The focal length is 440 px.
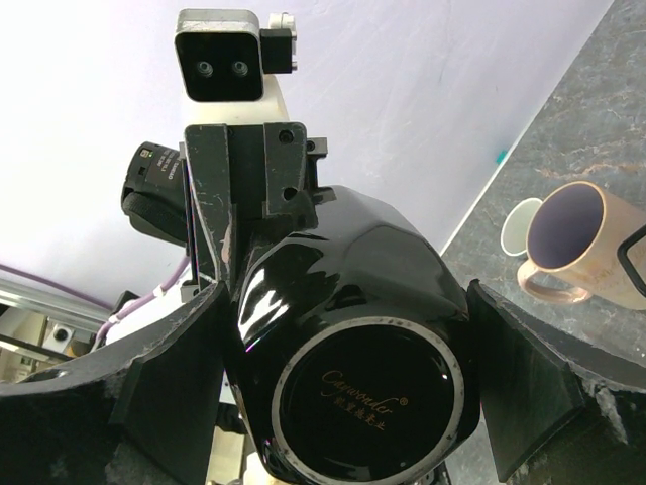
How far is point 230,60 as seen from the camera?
23.2 cm

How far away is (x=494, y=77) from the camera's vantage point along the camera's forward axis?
2.323ft

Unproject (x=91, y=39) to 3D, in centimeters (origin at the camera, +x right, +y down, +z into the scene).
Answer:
(-33.8, -29.7, 66.5)

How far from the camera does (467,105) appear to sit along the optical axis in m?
0.730

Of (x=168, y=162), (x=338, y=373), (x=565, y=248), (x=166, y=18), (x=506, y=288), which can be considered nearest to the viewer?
(x=338, y=373)

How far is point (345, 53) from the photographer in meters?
0.685

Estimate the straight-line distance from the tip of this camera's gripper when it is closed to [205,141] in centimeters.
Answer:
12.2

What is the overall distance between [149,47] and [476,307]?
2.314 ft

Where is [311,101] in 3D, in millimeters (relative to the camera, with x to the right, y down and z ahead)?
(-17, -231, 719)

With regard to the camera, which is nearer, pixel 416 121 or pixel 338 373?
pixel 338 373

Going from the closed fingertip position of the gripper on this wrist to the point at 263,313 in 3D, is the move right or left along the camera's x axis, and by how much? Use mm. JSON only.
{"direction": "left", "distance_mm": 25}

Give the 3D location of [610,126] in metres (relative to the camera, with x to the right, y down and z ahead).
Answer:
(0.353, -0.142, 0.507)

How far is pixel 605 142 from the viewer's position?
506 millimetres

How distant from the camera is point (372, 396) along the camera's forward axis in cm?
10.7

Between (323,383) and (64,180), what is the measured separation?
80.9 cm

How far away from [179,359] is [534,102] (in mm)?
786

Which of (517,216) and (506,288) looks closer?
(517,216)

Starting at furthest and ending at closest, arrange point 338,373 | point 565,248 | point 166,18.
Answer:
point 166,18 > point 565,248 > point 338,373

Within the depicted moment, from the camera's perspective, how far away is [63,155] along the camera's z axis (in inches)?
29.50

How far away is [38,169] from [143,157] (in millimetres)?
576

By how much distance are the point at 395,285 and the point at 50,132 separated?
792 millimetres

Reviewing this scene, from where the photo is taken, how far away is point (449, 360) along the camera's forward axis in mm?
105

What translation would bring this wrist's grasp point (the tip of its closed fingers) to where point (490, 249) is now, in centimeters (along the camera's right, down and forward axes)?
(24.5, -0.7, 49.8)

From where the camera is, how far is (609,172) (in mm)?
483

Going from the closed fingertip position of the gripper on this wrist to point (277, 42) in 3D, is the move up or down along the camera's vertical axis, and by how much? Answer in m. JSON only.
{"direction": "up", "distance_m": 0.122}

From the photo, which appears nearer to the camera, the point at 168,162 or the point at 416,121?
the point at 168,162

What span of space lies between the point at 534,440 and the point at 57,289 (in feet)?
3.227
